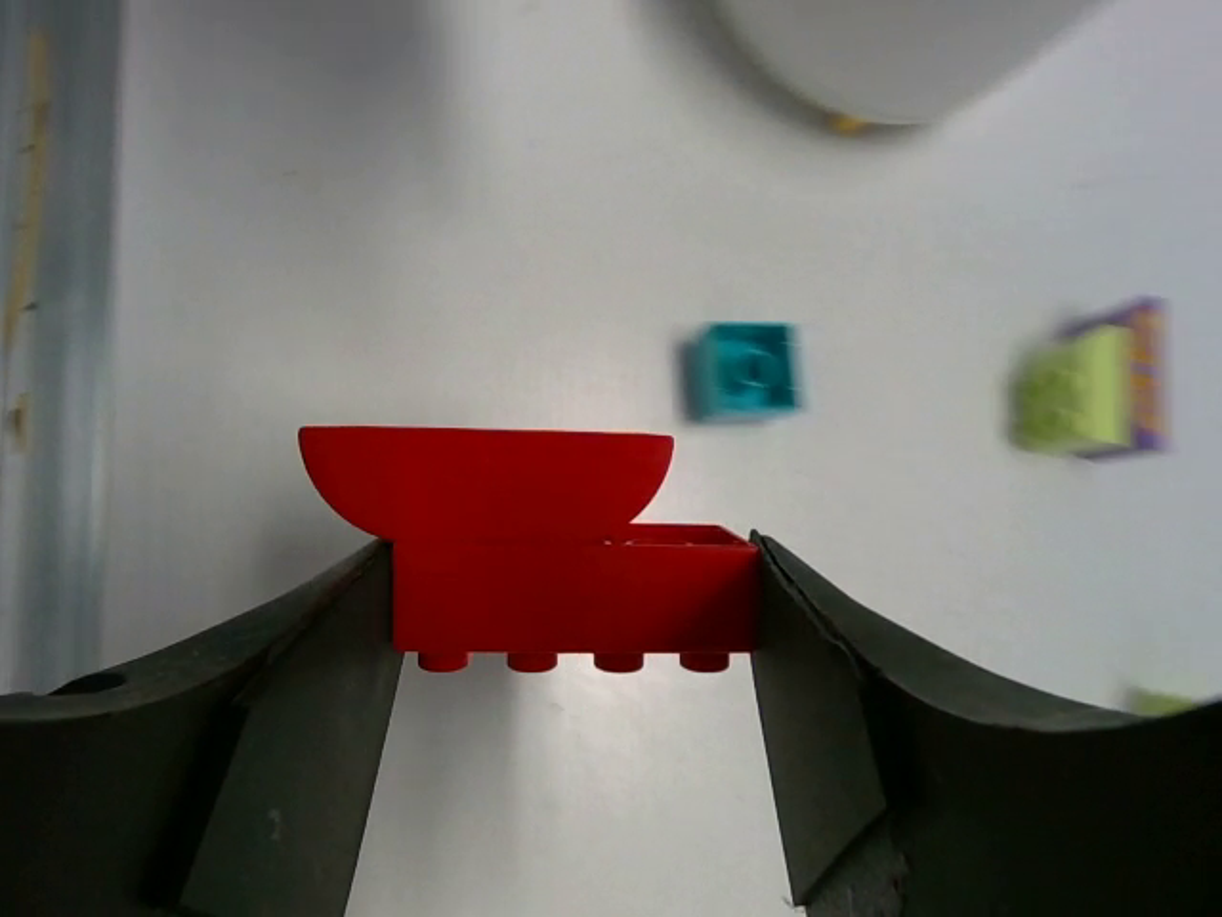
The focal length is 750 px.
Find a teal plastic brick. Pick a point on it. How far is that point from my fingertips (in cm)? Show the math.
Where the fingertips would meet: pixel (579, 553), depth ≈ 14.9 cm
Teal plastic brick: pixel (745, 363), depth ≈ 26.5 cm
Forward = object depth - fingertip depth = 26.5 - 14.9 = 11.6 cm
Right of the fingertips ≈ 5.4 cm
Down from the fingertips ≈ -5.4 cm
Straight-line distance = √(forward² + right² + down²) = √(11.6² + 5.4² + (-5.4)²) = 13.9 cm
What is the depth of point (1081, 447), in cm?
29.7
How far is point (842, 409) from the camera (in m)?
0.29
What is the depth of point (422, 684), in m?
0.24
